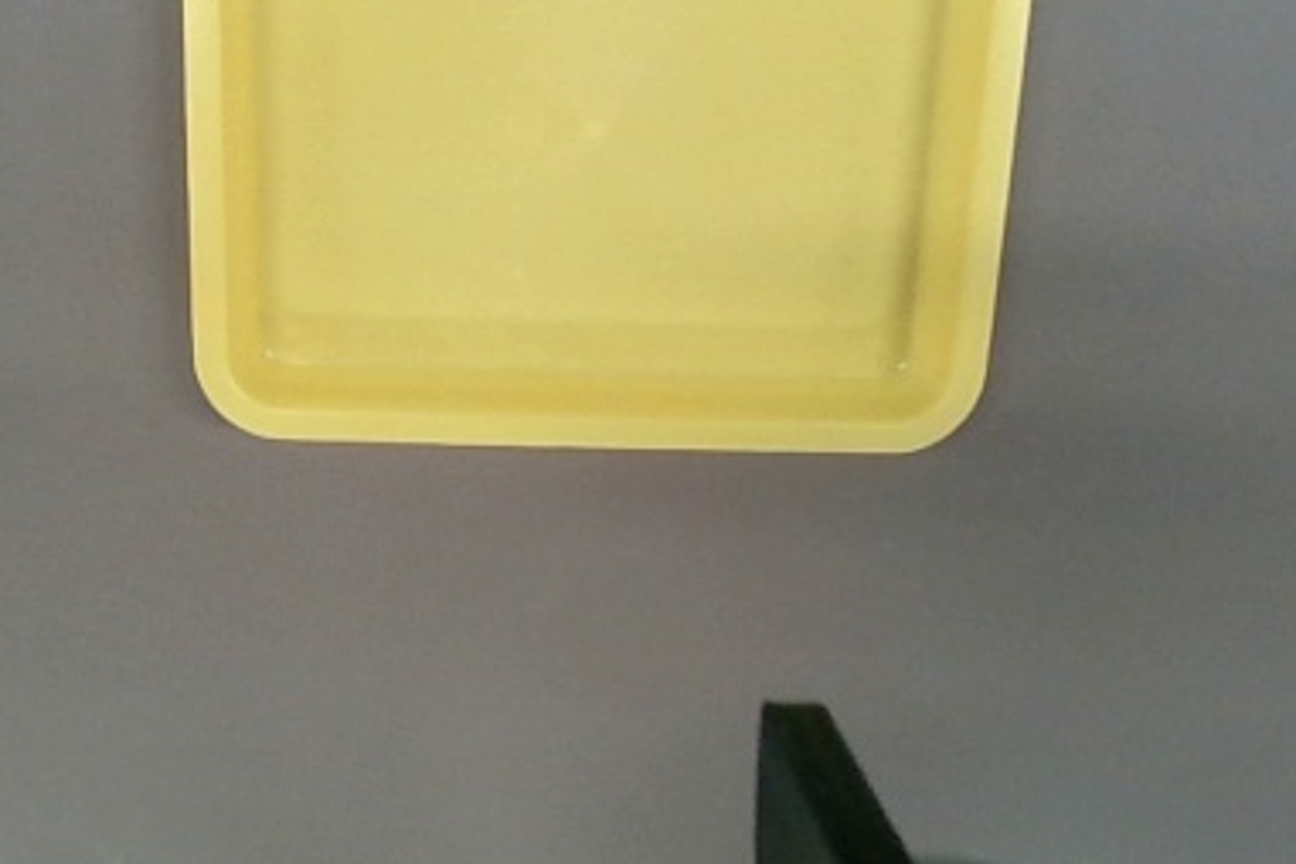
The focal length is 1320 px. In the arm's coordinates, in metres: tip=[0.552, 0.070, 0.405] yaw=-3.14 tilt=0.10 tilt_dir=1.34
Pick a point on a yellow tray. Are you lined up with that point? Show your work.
Yellow tray: pixel (607, 164)
Going straight down, the gripper lands at: (461, 192)
Offset right in the image ≈ 0.062 m
Offset up in the image ≈ 0.011 m
Image right, in the arm's axes = (cos(yaw), sin(yaw)) = (cos(-3.14), sin(-3.14)) = (-1.000, -0.002)
Image up, in the arm's axes = (-sin(yaw), cos(yaw)) = (0.002, -1.000)
Move = offset right * image right + offset up * image up = 0.062 * (-1.000, -0.002) + 0.011 * (0.002, -1.000) = (-0.062, -0.011) m
New position = tip + move = (0.552, 0.070) + (-0.062, -0.011) = (0.490, 0.059) m
Distance to move = sqrt((-0.062)^2 + (-0.011)^2) = 0.063 m
Lined up (within 0.02 m)? 0.063 >= 0.02, so no
